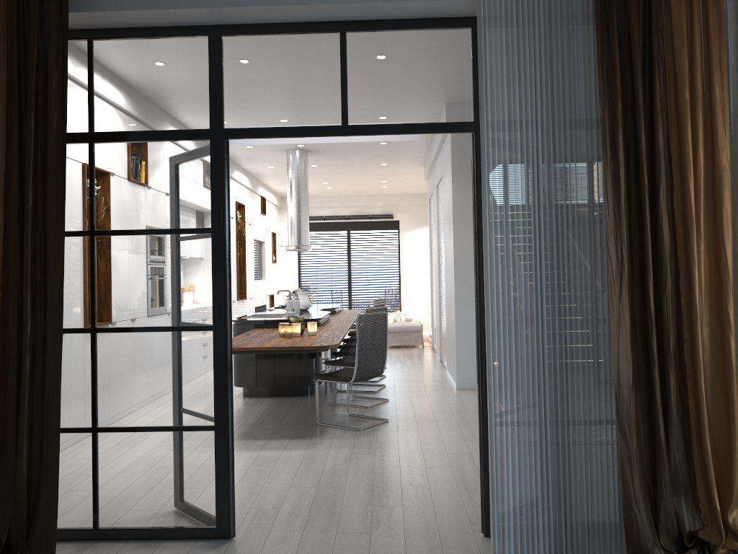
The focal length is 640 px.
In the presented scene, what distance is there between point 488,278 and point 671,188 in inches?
37.7

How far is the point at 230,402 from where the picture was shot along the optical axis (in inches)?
131

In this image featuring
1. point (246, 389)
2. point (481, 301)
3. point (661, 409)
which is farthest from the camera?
point (246, 389)

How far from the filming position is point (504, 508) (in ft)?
9.91

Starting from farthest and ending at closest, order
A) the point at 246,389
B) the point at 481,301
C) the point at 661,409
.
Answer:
the point at 246,389, the point at 481,301, the point at 661,409

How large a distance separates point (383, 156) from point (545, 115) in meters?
7.77

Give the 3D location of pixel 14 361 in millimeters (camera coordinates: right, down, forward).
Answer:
(-1693, 484, 3048)

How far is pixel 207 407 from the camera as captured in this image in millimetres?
3355

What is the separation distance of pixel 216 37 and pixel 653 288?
2525 mm

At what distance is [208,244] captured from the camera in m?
3.37

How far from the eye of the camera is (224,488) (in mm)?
3331

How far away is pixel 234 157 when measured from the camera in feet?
34.8

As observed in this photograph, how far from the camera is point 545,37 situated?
309 centimetres

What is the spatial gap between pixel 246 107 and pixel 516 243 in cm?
157

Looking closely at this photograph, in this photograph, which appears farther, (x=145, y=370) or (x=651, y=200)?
(x=145, y=370)

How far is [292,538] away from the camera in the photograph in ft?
10.9

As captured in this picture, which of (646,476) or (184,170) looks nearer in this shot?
(646,476)

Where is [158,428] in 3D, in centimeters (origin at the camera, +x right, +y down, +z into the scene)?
(-110, 88, 335)

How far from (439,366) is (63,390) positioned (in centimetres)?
661

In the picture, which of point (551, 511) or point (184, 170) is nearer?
point (551, 511)

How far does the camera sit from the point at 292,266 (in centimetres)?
1595

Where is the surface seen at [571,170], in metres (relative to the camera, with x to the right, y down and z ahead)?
(0.98, -0.43, 3.08)

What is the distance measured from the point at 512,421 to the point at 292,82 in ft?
6.75
